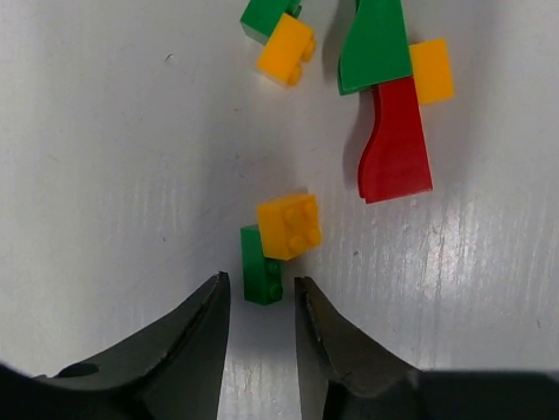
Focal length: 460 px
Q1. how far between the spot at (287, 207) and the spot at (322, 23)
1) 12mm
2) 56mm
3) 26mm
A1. 2)

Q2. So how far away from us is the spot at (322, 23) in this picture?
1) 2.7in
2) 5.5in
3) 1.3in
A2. 2)

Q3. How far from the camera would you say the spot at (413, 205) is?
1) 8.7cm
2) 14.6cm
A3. 2)

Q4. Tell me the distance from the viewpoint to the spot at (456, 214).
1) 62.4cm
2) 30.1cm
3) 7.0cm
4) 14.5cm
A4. 4)

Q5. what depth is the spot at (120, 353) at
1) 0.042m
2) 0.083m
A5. 2)

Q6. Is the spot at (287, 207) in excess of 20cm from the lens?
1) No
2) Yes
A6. 1)

